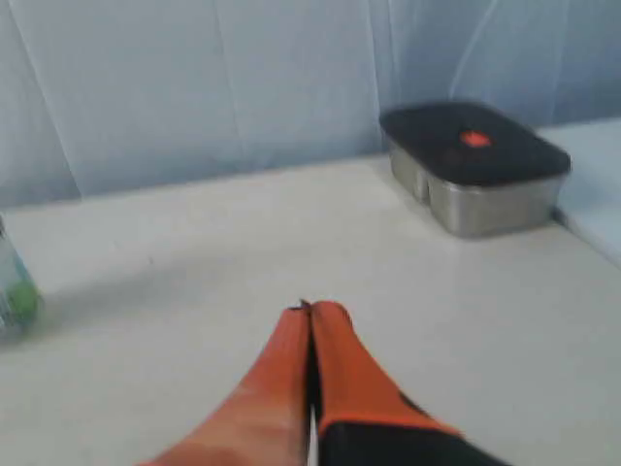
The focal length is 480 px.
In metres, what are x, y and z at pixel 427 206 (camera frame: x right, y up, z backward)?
(0.143, 0.007, -0.580)

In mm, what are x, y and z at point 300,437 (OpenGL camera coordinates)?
(-1, -31, -67)

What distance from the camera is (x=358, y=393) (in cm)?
7.8

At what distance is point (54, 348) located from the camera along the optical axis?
422 mm

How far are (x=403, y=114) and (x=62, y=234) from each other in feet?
1.571

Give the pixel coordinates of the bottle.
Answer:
(13,296)

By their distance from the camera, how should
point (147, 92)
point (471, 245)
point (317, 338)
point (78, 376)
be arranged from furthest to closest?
point (147, 92)
point (471, 245)
point (78, 376)
point (317, 338)

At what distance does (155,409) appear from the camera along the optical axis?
36.1cm

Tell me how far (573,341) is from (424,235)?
0.193 m

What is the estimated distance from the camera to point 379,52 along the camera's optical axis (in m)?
0.681

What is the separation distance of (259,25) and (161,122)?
0.192 meters

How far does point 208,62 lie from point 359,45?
0.211 meters

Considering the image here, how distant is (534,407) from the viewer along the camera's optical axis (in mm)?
347

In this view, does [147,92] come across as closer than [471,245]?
No

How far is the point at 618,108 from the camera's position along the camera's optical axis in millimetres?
792

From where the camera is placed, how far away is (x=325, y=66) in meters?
0.678

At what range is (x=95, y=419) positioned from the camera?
35.6 cm

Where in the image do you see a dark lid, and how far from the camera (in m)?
(473,165), 0.527 m

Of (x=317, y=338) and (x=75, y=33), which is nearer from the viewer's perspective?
(x=317, y=338)
